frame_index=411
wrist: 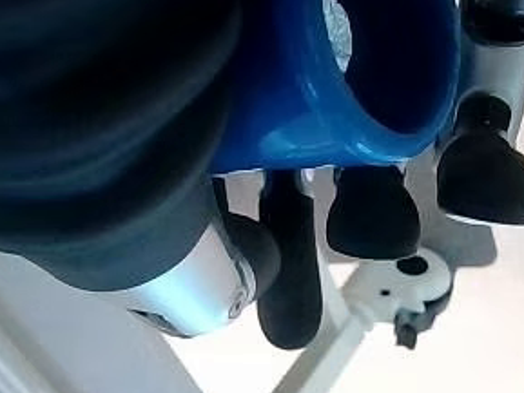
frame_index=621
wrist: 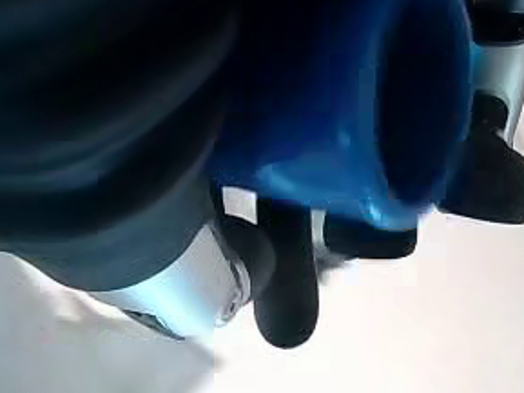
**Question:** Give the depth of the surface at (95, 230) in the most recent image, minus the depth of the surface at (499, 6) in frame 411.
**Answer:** -1.9 inches

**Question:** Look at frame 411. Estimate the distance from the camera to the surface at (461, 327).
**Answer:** roughly 29.8 inches

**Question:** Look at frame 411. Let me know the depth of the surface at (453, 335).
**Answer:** roughly 30.5 inches

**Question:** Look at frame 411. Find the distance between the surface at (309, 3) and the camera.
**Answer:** roughly 2.7 inches

